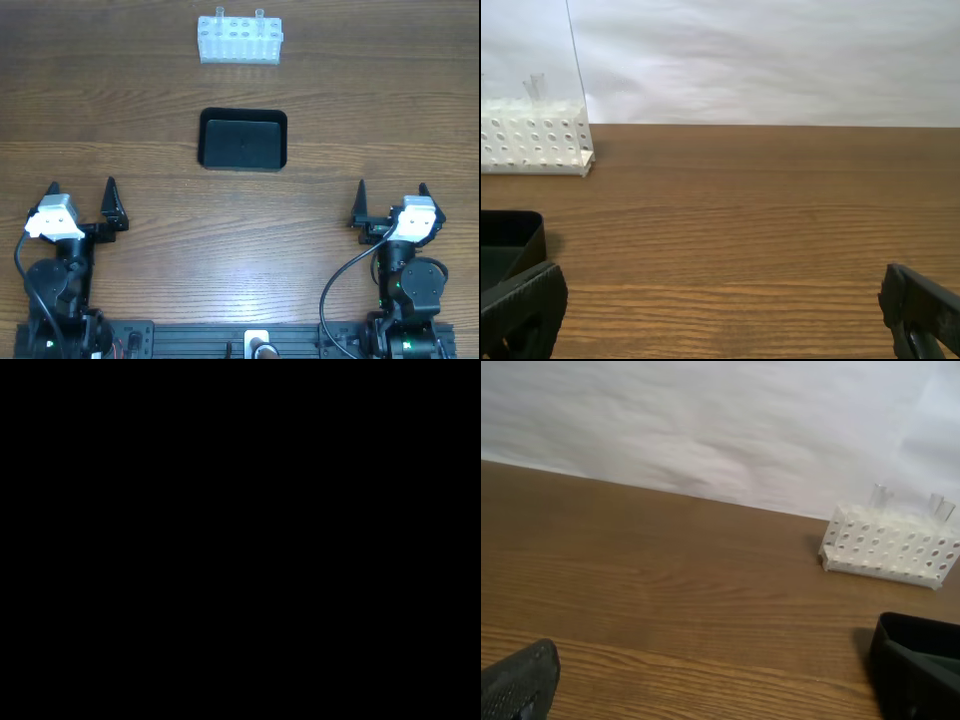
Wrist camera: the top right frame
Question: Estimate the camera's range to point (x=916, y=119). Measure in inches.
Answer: 25 in

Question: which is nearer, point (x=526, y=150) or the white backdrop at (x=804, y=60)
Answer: point (x=526, y=150)

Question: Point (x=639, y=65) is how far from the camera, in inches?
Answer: 23 in

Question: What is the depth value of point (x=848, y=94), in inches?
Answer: 24 in

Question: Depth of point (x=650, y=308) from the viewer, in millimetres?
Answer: 283 mm

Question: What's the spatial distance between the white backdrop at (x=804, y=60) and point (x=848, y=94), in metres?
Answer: 0.11 m

